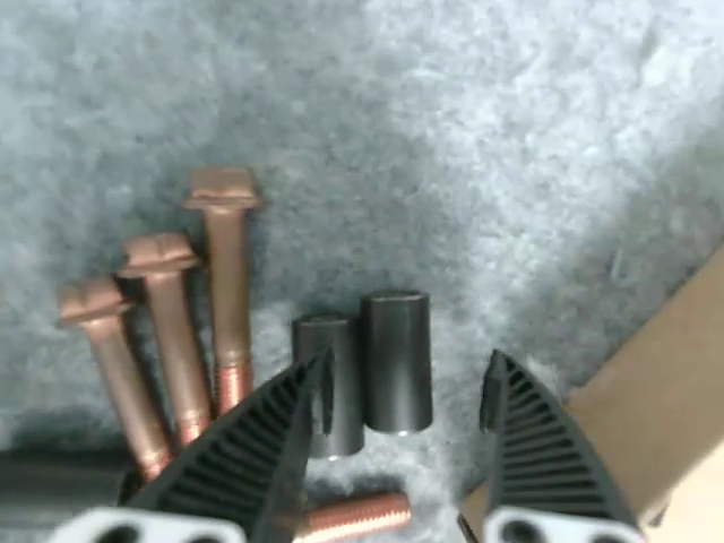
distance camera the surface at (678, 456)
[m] The camera sees the surface at (678, 456) at a depth of 0.100 m.
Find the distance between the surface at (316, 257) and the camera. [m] In camera coordinates, the surface at (316, 257) has a depth of 0.130 m.
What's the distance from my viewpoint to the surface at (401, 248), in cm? The surface at (401, 248) lies at roughly 13.3 cm from the camera.
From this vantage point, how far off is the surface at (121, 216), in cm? Looking through the camera, the surface at (121, 216) is about 12.4 cm away.
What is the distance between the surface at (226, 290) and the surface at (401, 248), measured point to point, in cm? distance from the surface at (226, 290) to the surface at (401, 248) is roughly 4.5 cm
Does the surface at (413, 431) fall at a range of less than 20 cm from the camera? yes
